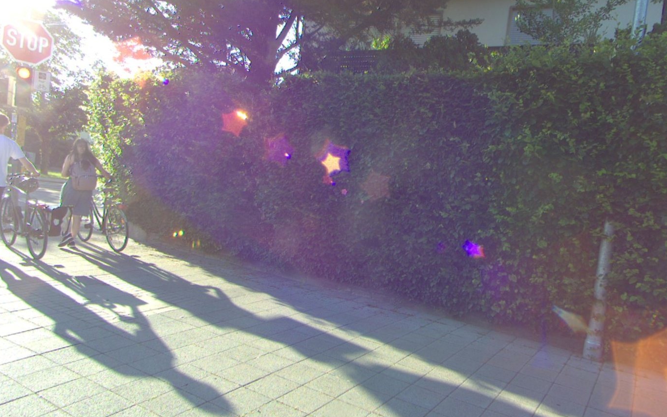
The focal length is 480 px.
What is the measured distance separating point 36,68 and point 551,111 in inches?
426

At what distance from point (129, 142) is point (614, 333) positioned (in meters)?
7.85

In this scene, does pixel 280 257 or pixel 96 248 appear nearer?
pixel 280 257

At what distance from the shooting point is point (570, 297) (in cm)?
473

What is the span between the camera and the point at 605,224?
4.70 m

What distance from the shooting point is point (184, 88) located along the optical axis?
8105mm

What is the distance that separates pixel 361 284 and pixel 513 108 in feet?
9.50

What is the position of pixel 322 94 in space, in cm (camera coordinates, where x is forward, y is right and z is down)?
(656, -13, -148)

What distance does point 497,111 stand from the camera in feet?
16.9

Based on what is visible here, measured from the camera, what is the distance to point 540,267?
503cm

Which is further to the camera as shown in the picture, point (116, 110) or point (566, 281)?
point (116, 110)

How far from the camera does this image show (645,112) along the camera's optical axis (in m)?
4.44

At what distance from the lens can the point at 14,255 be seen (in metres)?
7.14

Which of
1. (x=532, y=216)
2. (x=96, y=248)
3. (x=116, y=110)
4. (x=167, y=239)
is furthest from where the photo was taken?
(x=116, y=110)

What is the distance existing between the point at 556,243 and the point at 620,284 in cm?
72

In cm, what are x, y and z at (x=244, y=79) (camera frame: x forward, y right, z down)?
(751, -134, -188)

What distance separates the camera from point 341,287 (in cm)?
667

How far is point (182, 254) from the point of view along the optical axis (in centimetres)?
840

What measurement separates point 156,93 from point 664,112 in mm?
7344

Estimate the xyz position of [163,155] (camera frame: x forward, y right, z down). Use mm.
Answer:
(8385, -2814, -850)

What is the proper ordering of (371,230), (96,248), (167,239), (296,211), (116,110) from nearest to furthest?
(371,230), (296,211), (96,248), (167,239), (116,110)

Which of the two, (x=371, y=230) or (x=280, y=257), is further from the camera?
(x=280, y=257)

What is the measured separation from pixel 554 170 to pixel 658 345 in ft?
6.30
